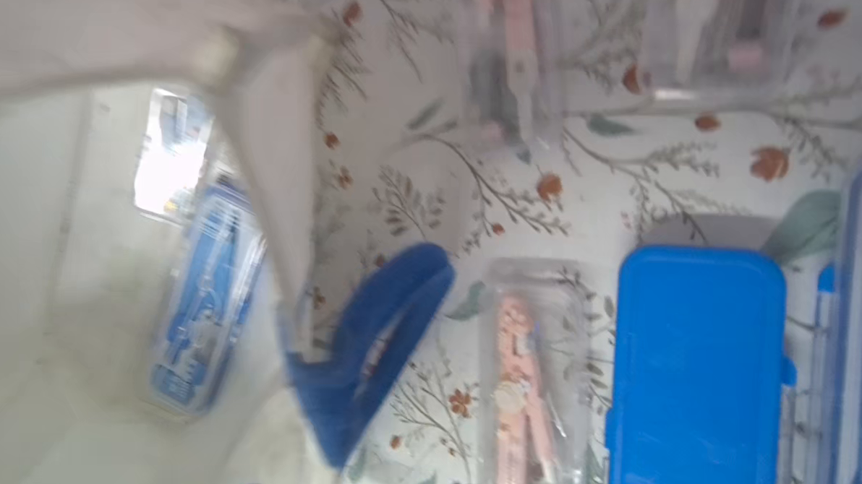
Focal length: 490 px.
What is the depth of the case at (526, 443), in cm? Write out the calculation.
True span: about 5.0 cm
Edges: (478, 443), (586, 443)
Span in the image = 586 - 478 = 108 px
Distance from the camera = focal length * true span / span in the image = 490 * 5.0 / 108 = 22.7 cm
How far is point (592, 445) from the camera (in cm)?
21.3
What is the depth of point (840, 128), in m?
0.164
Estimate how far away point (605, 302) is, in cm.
21.0
